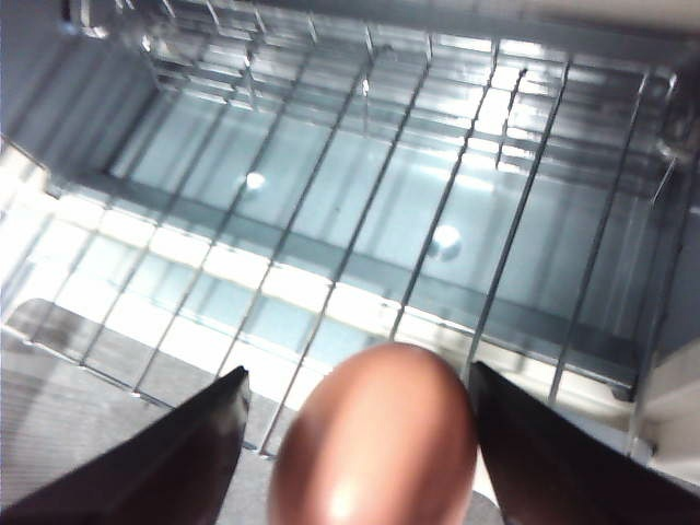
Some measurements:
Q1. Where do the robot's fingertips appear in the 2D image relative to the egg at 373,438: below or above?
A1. Above.

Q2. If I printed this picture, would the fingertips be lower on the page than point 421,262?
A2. Yes.

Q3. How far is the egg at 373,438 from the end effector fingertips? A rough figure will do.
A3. 1 in.

